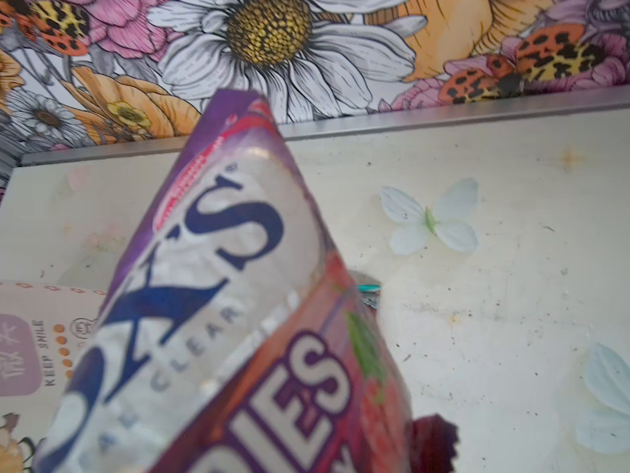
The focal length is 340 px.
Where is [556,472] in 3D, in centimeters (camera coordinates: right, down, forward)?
(20.2, 18.6, 29.4)

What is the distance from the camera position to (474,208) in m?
0.39

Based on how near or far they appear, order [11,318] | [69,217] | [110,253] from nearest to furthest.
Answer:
[11,318]
[110,253]
[69,217]

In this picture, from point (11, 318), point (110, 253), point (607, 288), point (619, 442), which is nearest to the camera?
point (11, 318)

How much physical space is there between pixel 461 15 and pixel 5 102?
679 millimetres

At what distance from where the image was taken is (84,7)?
37.7 cm

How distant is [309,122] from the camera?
1.663ft

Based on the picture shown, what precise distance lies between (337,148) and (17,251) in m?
0.58

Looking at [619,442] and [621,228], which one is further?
[621,228]

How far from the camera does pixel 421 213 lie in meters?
0.40

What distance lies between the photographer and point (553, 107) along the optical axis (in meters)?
0.42

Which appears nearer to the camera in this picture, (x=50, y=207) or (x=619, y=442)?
(x=619, y=442)

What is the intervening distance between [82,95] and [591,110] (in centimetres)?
66.1

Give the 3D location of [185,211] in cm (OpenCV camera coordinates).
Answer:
(-2.8, -0.5, 7.0)

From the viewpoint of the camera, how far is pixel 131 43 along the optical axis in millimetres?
414

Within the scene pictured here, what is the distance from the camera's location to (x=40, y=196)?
1.932 feet

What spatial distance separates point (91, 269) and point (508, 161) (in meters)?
0.58

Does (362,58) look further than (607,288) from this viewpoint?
Yes

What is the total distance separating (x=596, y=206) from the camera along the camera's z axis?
1.199 ft

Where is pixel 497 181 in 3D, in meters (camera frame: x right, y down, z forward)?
(0.195, -0.053, 0.397)

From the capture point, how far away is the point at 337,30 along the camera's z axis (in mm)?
383

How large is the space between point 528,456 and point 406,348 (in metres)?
0.13

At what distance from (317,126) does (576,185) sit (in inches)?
11.91
